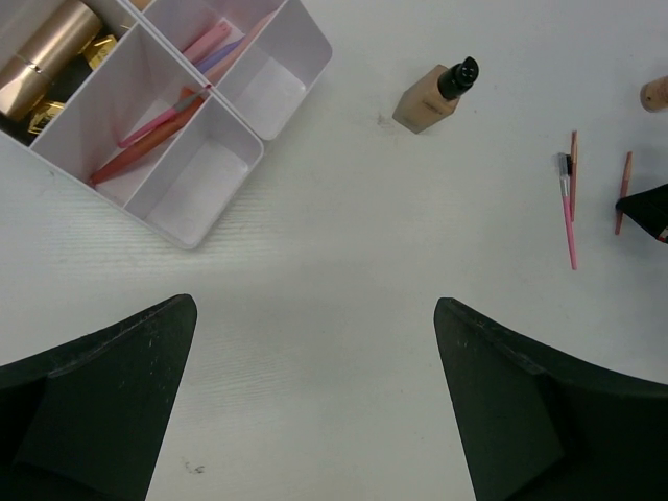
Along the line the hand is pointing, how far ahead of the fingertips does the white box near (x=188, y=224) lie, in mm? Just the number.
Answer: 154
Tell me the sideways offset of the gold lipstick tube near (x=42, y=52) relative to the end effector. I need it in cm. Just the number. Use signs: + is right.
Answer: -16.0
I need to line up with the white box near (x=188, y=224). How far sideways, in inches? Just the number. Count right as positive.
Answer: -4.5
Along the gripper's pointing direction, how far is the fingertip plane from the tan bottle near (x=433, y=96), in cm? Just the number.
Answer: 23.7
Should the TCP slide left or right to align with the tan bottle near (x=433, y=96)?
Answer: right
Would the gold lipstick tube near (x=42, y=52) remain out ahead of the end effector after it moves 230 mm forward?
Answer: No.
